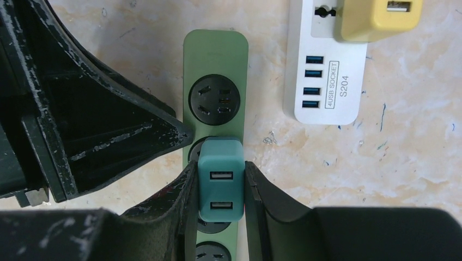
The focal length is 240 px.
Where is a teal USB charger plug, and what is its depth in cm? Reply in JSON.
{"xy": [220, 164], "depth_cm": 12.5}
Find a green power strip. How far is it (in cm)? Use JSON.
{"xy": [216, 49], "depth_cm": 16.2}
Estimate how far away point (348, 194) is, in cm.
22.0
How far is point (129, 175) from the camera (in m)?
0.211
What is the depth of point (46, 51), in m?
0.095
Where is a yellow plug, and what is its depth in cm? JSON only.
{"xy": [376, 19], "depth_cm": 11.8}
